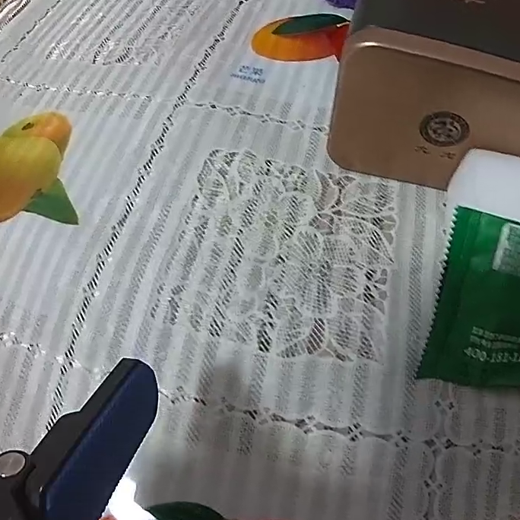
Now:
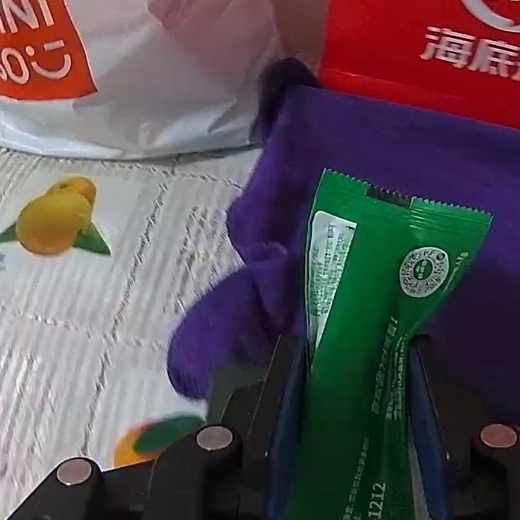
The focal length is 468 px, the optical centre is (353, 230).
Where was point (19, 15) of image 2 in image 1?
out of view
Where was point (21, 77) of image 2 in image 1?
out of view
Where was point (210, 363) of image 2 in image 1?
out of view
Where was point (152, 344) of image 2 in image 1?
out of view
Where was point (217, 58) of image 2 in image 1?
out of view
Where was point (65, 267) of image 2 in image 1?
out of view
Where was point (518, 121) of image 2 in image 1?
out of view
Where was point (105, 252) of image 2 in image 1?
out of view
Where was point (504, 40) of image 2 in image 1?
out of view
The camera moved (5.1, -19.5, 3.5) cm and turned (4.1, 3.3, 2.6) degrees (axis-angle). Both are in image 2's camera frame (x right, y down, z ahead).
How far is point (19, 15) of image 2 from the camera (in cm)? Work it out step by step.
Same point in image 1: out of view, so can't triangulate
Estimated depth: about 17.1 cm
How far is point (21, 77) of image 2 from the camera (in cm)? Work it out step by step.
Same point in image 1: out of view, so can't triangulate
Estimated depth: about 20.4 cm
